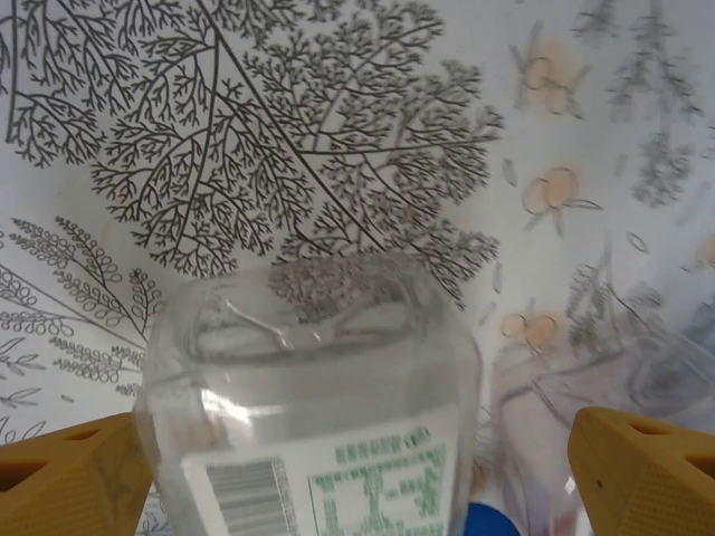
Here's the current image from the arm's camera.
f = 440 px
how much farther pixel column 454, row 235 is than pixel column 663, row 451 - 4.5 cm
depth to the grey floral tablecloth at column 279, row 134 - 9.3 cm
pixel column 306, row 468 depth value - 8.1 cm
